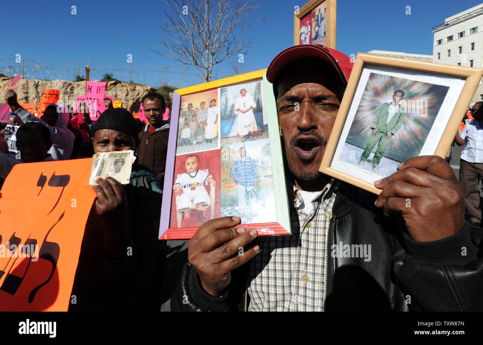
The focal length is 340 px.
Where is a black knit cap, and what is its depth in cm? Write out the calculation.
Pixel: (117, 121)
Edges: (97, 118), (137, 125)
Size in pixels = √((137 - 97)² + (125 - 118)²) = 41 px
Real size ≈ 17.6 cm
Depth = focal length · real size / size in pixels = 340 · 17.6 / 41 = 146.0 cm
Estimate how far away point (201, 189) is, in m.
0.900
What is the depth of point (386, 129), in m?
0.841
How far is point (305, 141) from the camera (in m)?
0.948
